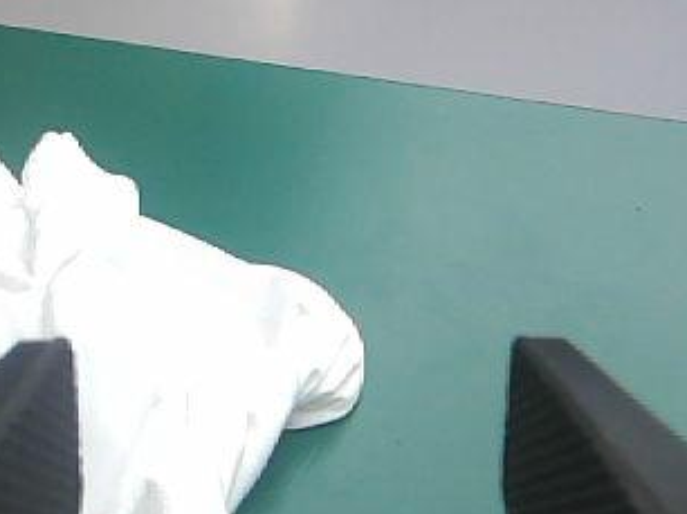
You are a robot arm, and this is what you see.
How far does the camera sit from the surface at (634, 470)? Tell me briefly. Relative to the camera, the surface at (634, 470) sits at a depth of 9.3 cm.
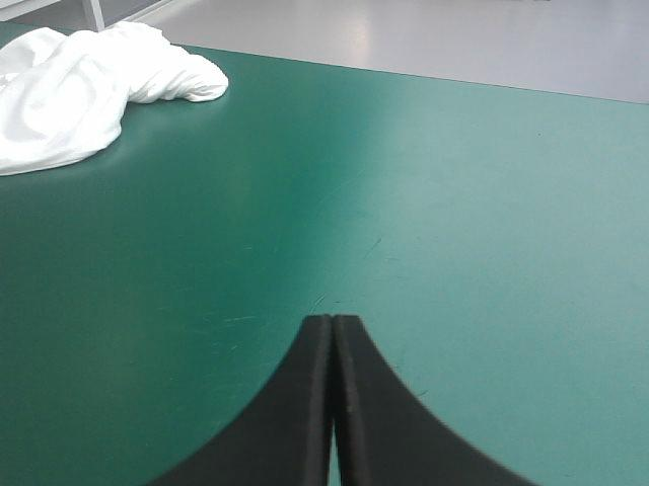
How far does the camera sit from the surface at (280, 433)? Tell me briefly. Relative to the camera, the surface at (280, 433) sits at a depth of 7.1 cm.
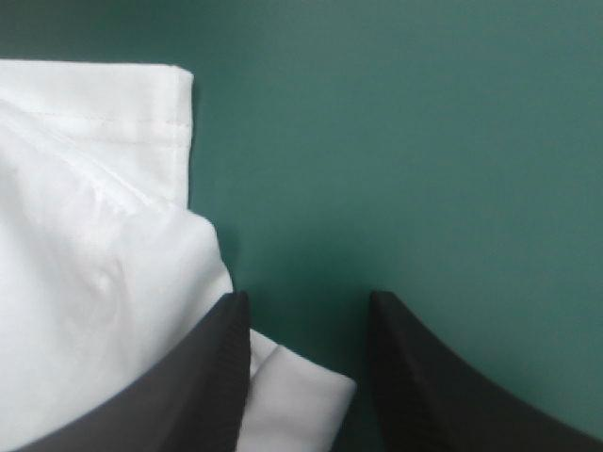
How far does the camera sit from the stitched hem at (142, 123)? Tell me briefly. Relative to the camera, the stitched hem at (142, 123) sits at a depth of 14.7 cm.
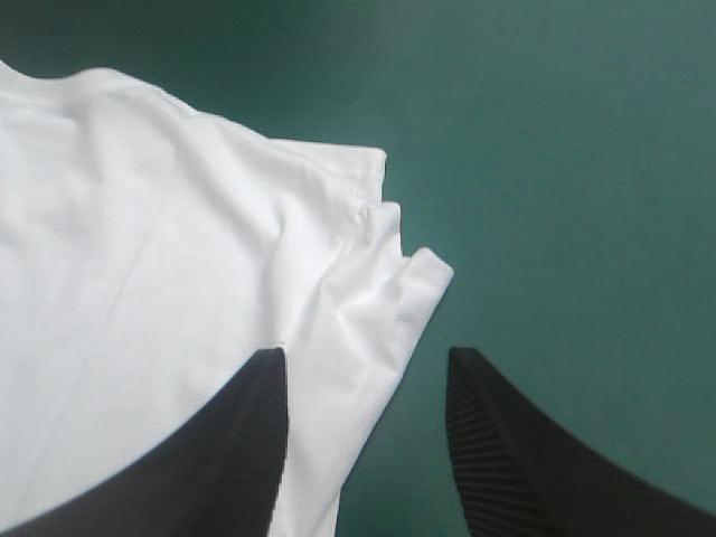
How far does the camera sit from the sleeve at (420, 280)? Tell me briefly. Relative to the camera, the sleeve at (420, 280) sits at a depth of 33.2 cm.
